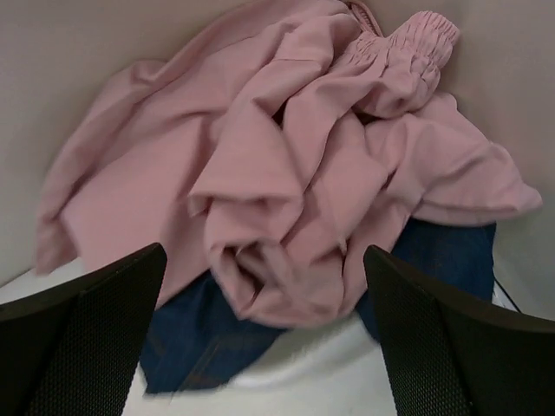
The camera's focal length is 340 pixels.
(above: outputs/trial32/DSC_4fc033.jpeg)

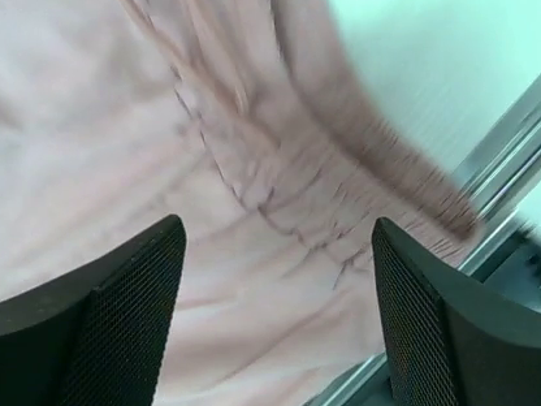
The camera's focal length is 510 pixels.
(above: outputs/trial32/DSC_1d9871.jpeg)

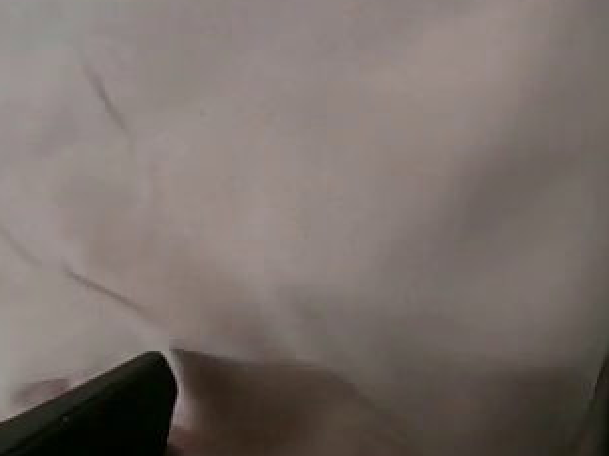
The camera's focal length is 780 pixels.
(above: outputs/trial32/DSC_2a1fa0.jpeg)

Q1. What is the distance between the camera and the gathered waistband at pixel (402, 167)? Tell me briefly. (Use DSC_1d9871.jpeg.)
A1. The gathered waistband at pixel (402, 167) has a depth from the camera of 10.2 inches.

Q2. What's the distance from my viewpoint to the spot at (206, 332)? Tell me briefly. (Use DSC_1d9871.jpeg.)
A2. The distance from the camera to the spot at (206, 332) is 11.6 inches.

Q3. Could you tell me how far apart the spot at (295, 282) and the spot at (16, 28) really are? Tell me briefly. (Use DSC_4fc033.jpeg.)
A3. Measured in 3D, the distance from the spot at (295, 282) to the spot at (16, 28) is 10.4 inches.

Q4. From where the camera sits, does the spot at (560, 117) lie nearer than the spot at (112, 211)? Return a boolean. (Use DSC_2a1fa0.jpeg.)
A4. true

